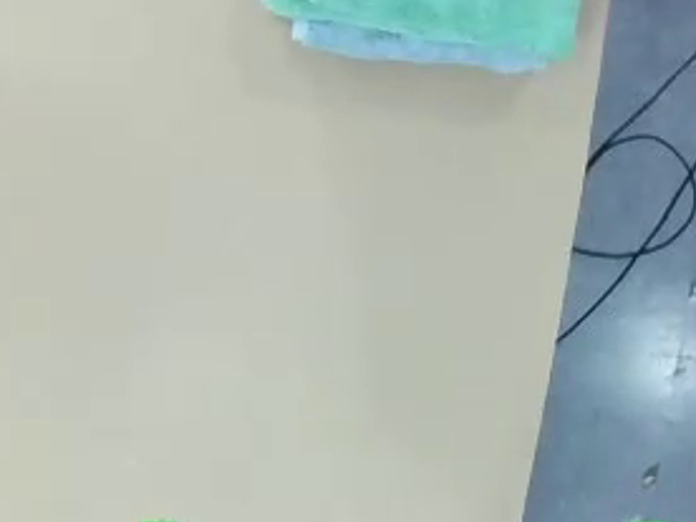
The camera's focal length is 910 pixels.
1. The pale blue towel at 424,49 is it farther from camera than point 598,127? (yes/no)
no
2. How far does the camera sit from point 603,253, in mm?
About 1449 mm.
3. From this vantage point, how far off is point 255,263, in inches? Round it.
Around 23 in.
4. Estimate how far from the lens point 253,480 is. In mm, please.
The camera is 609 mm from point 253,480.
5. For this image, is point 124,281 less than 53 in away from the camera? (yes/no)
yes
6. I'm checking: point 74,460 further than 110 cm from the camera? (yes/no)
no
